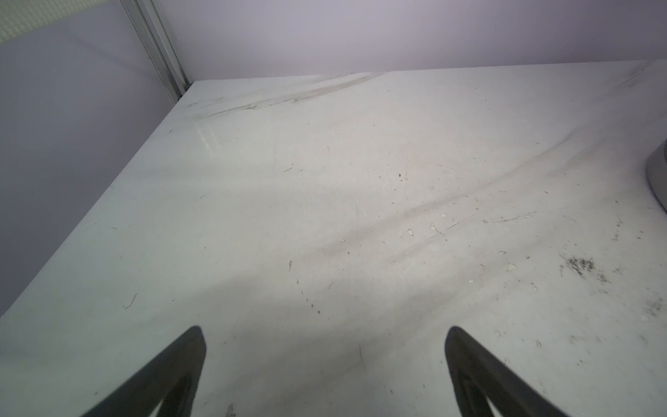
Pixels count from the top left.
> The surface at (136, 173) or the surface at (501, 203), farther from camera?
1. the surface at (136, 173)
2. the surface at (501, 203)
1
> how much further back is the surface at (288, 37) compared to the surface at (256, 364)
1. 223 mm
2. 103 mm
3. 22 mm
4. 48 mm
1
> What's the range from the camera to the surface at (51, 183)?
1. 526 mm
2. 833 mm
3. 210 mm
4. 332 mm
3
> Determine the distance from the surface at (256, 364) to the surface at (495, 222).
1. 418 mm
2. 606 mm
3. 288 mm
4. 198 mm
4
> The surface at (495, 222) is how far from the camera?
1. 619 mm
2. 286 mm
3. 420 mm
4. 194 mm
4
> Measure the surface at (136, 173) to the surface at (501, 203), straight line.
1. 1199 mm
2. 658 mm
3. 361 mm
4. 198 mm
3
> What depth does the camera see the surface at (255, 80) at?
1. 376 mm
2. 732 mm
1
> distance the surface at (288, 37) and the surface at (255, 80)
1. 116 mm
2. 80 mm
2
